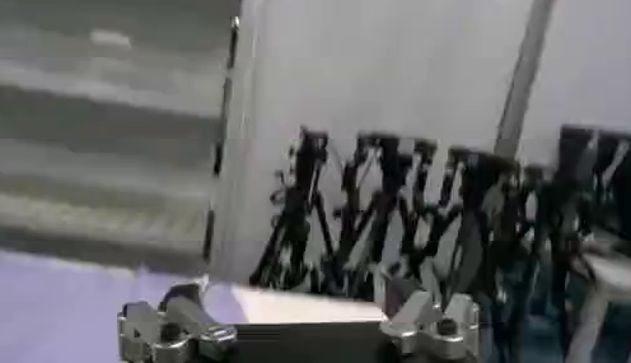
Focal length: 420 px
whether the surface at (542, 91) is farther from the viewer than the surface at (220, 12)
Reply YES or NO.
YES

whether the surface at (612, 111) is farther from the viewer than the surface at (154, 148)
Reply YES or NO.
YES

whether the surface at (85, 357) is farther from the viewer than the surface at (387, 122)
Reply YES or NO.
NO

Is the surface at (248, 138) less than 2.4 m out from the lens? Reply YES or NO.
YES

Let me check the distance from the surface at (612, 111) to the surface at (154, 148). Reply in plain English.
Straight-line distance, the surface at (612, 111) to the surface at (154, 148): 1.81 m.

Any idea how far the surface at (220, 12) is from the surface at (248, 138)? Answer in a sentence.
The surface at (220, 12) and the surface at (248, 138) are 0.45 m apart.

